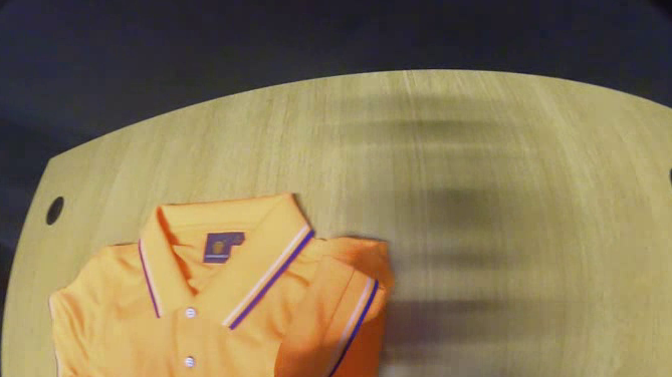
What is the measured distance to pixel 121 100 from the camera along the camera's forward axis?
1.114ft

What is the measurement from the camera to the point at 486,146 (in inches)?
9.77

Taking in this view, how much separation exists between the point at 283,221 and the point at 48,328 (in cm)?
36.0

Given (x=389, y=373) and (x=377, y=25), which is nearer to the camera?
(x=389, y=373)

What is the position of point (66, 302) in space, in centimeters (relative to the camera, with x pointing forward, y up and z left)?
(25.9, -13.6, 31.7)

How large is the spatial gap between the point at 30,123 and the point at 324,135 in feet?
1.59

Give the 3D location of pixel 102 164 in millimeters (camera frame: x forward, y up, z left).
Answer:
(368, 57, 319)

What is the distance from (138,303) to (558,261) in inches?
13.96

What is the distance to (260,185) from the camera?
27.8 cm

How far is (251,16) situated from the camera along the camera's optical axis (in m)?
0.24

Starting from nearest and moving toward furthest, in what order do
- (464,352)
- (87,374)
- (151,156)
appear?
(464,352) → (87,374) → (151,156)

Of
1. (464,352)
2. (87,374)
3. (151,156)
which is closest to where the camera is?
(464,352)

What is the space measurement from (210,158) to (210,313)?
17.6cm

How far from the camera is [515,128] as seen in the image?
0.25 meters

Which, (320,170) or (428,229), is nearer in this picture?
(428,229)

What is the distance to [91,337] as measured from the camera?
0.22 metres

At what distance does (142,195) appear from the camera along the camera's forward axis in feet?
1.03

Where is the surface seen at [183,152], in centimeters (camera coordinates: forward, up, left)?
(32.7, 5.1, 16.4)

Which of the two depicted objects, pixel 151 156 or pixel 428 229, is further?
pixel 151 156

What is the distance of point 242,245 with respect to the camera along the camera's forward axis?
24.1cm

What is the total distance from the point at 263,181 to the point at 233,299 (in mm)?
118

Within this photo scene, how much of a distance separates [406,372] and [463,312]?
0.06 meters

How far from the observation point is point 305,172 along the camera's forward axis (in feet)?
0.90
